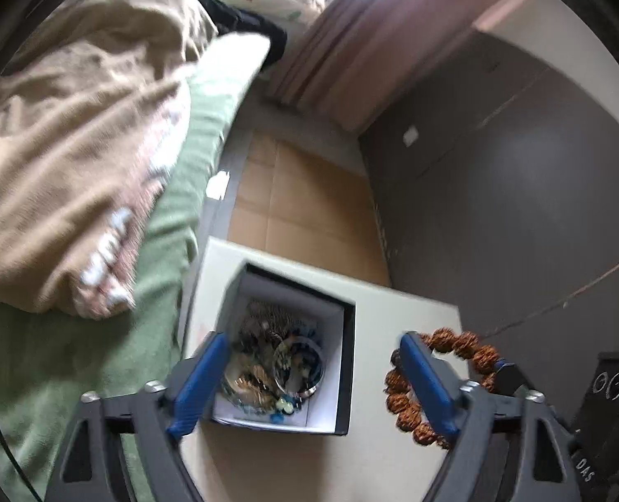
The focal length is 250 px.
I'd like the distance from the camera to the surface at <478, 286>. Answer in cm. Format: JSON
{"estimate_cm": 68.7}

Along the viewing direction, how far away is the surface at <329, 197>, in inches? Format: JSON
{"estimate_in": 44.1}

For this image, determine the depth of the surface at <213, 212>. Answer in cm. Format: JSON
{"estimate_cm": 78.0}

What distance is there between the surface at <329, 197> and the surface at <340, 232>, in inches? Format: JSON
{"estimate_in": 7.3}

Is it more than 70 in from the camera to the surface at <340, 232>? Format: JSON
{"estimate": false}

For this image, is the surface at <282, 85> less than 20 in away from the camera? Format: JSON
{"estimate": false}

